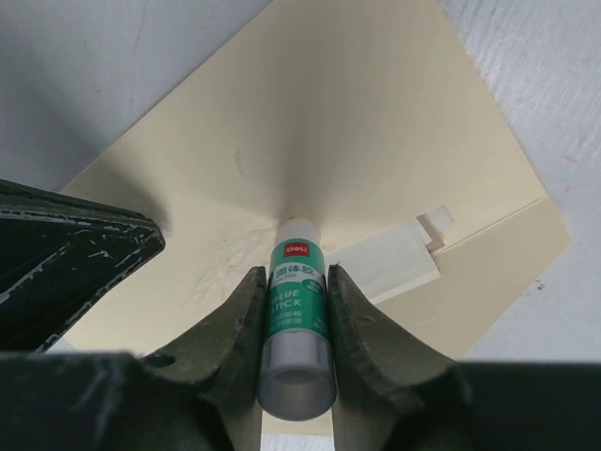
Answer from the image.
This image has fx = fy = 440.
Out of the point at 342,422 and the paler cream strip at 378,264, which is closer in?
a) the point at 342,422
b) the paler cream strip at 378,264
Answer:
a
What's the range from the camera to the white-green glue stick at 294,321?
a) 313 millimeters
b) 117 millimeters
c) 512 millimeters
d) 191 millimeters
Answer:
b
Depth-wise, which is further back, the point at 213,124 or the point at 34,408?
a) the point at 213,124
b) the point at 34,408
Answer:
a
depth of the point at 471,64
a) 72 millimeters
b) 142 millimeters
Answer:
b
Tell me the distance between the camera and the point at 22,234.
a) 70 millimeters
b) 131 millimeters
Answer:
b
